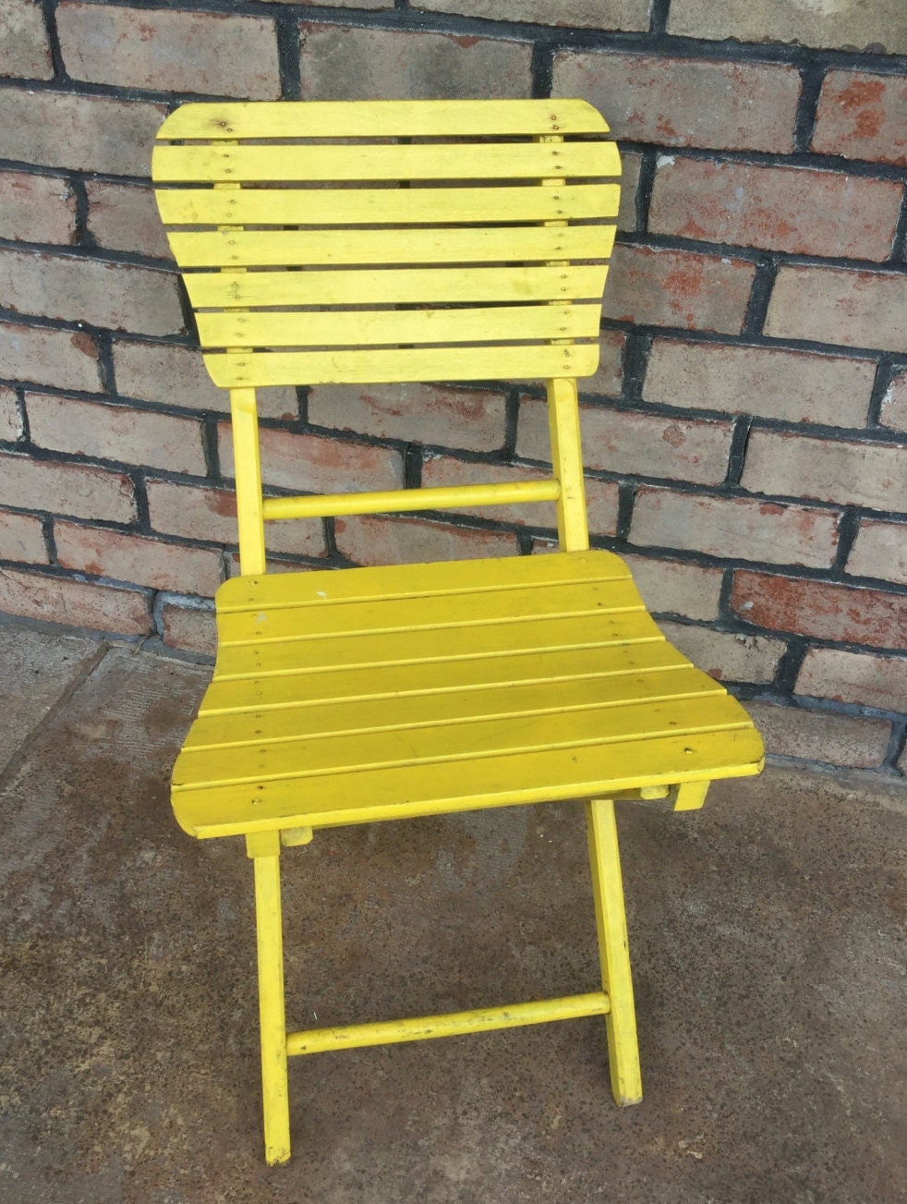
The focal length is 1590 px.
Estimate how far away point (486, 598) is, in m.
1.179
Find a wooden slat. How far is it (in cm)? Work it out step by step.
Location: (382, 160)
Edges: (151, 164), (617, 160)
Size in pixels = √((617 - 151)² + (164 - 160)²) = 466 px
Physical size ≈ 35.3 cm
Distance from the camera = focal length × physical size / size in pixels = 1590 × 35.3 / 466 = 120.4 cm
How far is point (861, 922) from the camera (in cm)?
135.9
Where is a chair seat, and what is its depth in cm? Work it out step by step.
Location: (442, 696)
Edges: (202, 711), (722, 687)
Size in pixels = √((722 - 202)² + (711 - 687)²) = 521 px
Physical size ≈ 35.2 cm
Distance from the camera = focal length × physical size / size in pixels = 1590 × 35.2 / 521 = 107.4 cm
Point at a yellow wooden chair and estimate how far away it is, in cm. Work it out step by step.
Location: (421, 635)
Edges: (370, 107), (479, 1025)
Size in pixels = √((479 - 370)² + (1025 - 107)²) = 924 px
Physical size ≈ 69.1 cm
Distance from the camera = focal length × physical size / size in pixels = 1590 × 69.1 / 924 = 118.9 cm
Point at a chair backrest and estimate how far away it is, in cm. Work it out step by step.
Location: (391, 262)
Edges: (167, 234), (600, 291)
Size in pixels = √((600 - 167)² + (291 - 234)²) = 437 px
Physical size ≈ 33.7 cm
Distance from the camera = focal length × physical size / size in pixels = 1590 × 33.7 / 437 = 122.6 cm
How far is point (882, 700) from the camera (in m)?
1.473
